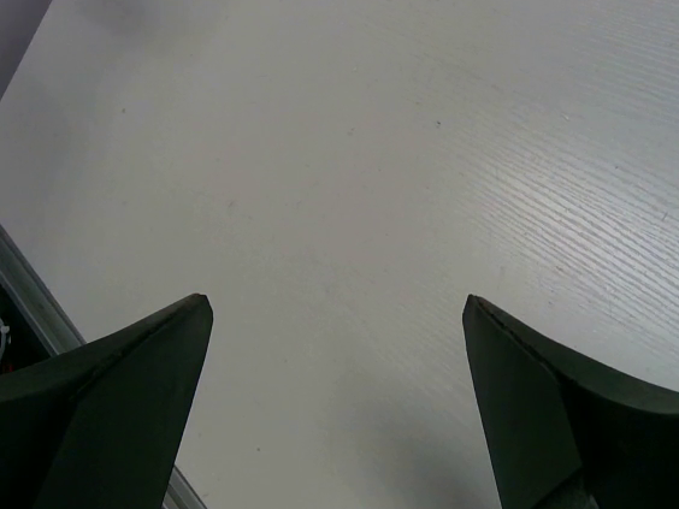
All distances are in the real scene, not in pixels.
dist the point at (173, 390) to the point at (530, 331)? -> About 0.090 metres apart.
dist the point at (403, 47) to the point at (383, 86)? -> About 0.032 metres apart.
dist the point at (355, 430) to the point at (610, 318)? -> About 0.175 metres apart.
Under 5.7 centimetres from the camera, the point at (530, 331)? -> No
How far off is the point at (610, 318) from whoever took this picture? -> 0.257 metres or so.
